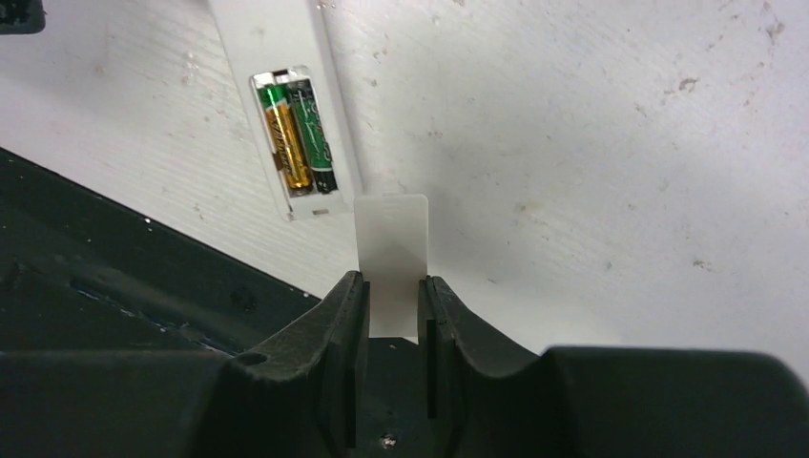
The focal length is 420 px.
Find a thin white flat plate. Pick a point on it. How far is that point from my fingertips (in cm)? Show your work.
Where the fingertips would meet: at (393, 279), depth ≈ 14.9 cm
Thin white flat plate: at (391, 244), depth ≈ 14.0 cm
Ahead = object depth - fingertip depth = 14.0 - 14.9 = -0.9 cm
Right of the fingertips ≈ 0.0 cm
Down from the fingertips ≈ -1.3 cm
Distance = sqrt(ahead^2 + right^2 + down^2) = sqrt((-0.9)^2 + 0.0^2 + (-1.3)^2) = 1.6 cm
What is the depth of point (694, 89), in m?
0.169
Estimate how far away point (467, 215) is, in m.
0.198
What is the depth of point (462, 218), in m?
0.199
